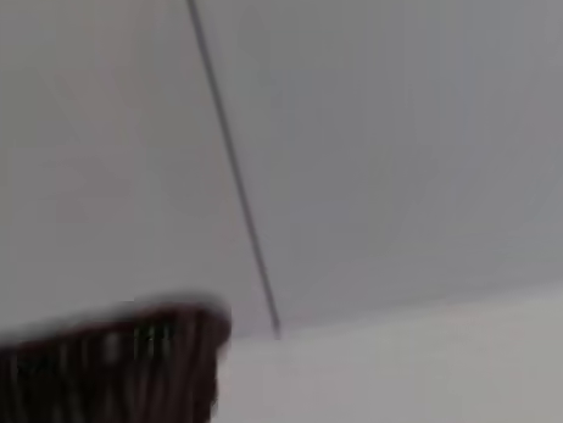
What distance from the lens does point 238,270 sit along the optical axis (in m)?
0.59

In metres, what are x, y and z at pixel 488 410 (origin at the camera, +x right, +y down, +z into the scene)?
(0.138, 0.132, 0.493)

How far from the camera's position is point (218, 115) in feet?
1.77

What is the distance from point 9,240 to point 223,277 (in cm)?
16.6

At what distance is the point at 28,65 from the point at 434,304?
359 mm

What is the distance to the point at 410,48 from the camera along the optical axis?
52.3cm

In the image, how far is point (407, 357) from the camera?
557 mm

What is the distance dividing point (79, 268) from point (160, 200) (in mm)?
88

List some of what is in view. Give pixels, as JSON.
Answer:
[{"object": "basket", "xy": [60, 405]}]

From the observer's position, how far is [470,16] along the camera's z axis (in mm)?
513

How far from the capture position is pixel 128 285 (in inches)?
23.31

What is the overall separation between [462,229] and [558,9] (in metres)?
0.18

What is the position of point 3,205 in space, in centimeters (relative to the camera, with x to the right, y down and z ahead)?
(-20.9, -0.5, 56.4)

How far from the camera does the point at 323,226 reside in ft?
1.91

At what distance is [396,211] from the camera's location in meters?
0.58
